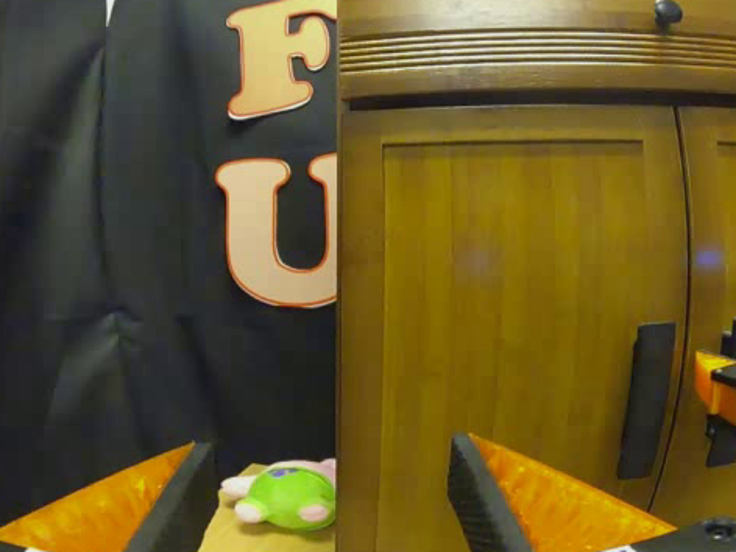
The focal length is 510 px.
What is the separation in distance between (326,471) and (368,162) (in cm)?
54.0

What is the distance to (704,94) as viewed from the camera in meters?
0.333

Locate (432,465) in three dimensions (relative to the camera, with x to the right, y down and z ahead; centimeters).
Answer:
(5.7, 18.5, 39.9)

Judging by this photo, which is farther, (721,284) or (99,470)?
(99,470)

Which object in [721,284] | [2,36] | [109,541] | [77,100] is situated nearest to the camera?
[109,541]

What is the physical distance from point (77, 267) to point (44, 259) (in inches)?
2.93

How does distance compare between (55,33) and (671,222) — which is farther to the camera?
(55,33)

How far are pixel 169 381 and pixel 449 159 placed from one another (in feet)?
2.770

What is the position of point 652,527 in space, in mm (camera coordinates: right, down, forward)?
(68, 69, 89)

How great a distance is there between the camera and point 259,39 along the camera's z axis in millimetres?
936

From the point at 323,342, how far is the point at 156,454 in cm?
46.7

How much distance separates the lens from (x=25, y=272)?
2.466ft

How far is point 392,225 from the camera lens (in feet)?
1.299

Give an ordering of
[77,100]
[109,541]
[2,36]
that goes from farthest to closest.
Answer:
1. [77,100]
2. [2,36]
3. [109,541]

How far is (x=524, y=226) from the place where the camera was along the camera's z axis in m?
0.378

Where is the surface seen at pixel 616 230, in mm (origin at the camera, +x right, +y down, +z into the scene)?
(200, -36, 363)

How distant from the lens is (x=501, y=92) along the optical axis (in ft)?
1.215

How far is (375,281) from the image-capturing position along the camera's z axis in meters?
0.400

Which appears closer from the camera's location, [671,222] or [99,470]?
[671,222]

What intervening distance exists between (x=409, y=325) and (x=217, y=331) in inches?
27.38

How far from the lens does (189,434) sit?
0.988m

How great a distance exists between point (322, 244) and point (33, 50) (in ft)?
2.469

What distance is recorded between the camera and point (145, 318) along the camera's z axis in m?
0.958
